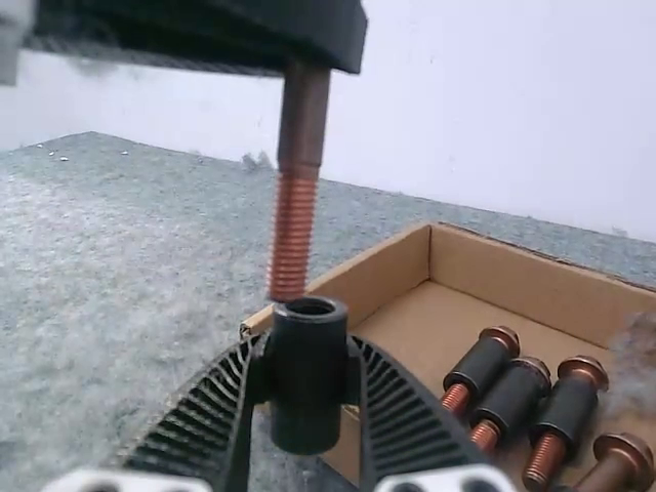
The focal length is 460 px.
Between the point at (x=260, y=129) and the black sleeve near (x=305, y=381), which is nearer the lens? black sleeve near (x=305, y=381)
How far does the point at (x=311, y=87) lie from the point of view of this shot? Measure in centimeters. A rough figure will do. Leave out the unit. 8
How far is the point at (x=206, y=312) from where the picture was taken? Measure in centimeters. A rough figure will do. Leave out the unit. 27
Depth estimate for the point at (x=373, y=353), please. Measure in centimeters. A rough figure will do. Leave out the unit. 12
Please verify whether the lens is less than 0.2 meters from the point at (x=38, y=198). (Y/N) N
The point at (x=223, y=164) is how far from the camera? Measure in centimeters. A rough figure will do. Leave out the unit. 54
